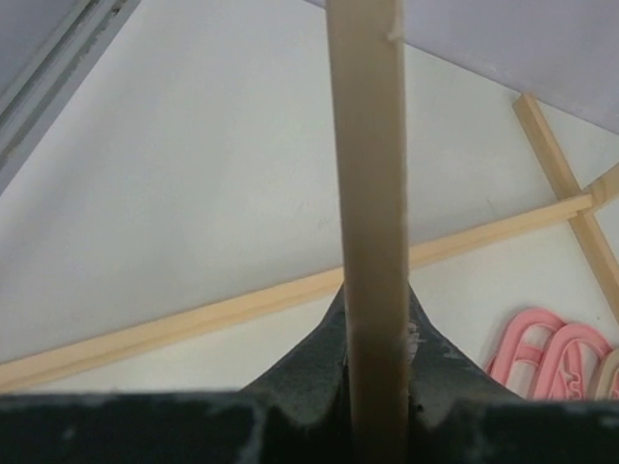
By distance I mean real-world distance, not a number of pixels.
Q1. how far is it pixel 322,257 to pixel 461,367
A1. 15.6 inches

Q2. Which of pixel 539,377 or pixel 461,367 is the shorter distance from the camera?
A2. Pixel 461,367

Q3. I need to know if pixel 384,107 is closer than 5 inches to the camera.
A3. Yep

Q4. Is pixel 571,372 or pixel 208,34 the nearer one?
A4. Pixel 571,372

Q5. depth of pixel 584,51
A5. 19.8 inches

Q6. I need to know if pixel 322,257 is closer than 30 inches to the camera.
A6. Yep

